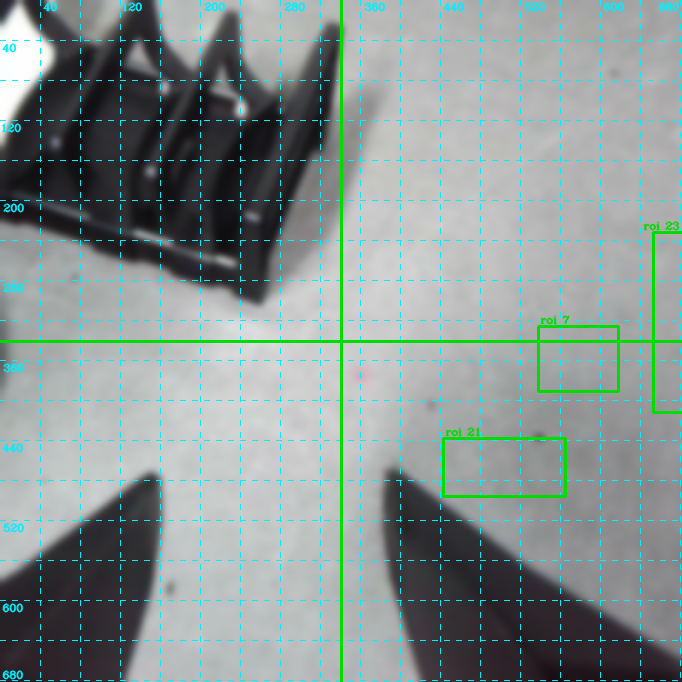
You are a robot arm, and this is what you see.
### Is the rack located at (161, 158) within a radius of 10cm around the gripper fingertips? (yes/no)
no

